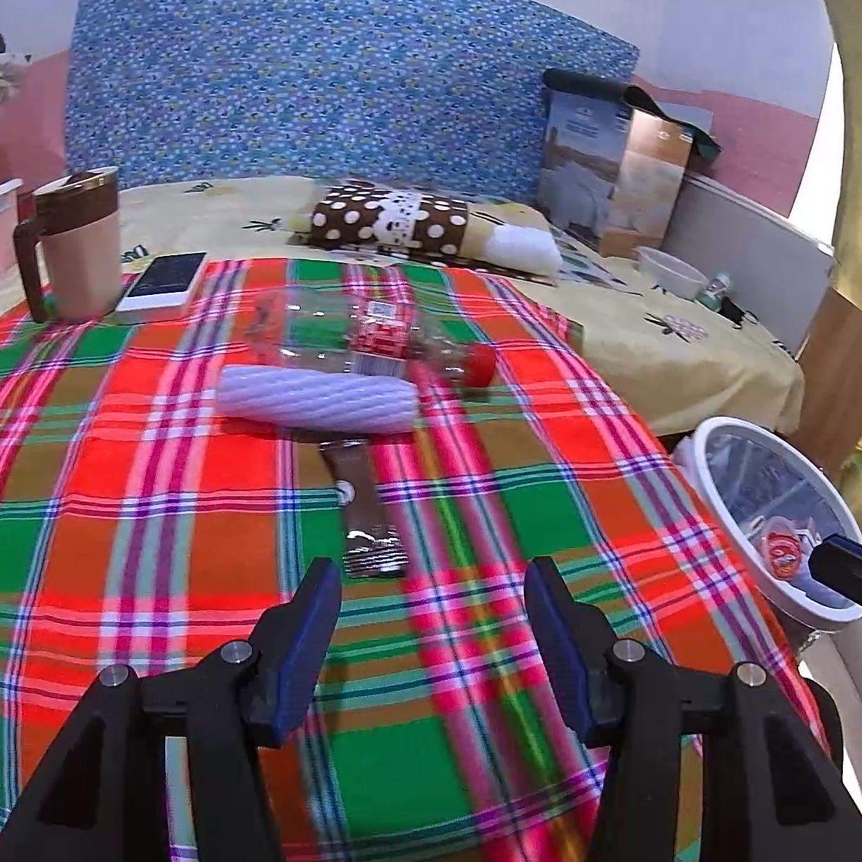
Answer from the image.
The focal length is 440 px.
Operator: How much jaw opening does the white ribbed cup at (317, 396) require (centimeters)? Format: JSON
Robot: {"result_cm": 3}
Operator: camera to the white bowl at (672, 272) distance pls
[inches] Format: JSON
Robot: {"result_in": 39}
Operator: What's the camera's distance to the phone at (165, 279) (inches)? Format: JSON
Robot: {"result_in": 13}
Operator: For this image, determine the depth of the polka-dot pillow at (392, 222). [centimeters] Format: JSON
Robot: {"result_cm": 69}
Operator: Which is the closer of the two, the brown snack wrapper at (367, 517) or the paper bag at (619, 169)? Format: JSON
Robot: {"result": "brown snack wrapper"}
